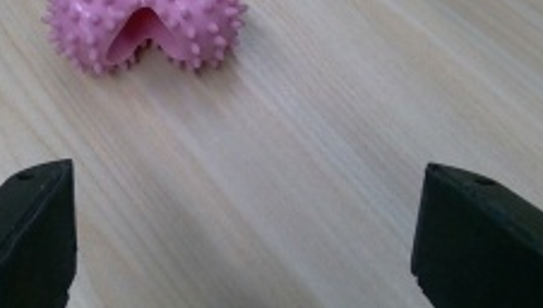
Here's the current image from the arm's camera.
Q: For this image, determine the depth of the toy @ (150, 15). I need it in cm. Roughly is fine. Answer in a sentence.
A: Relative to the camera, the toy @ (150, 15) sits at a depth of 15 cm.
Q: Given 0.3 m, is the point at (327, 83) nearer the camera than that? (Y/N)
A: Y.
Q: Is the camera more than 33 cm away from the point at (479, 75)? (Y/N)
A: N.
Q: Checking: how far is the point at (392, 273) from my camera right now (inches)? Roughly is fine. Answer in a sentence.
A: The estimated depth of the point at (392, 273) from the camera is 6 in.
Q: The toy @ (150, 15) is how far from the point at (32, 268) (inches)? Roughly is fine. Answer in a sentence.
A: Measured point to point, the point at (32, 268) and the toy @ (150, 15) are 4 in apart.
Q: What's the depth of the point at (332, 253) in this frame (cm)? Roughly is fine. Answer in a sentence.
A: The point at (332, 253) is at a depth of 15 cm.
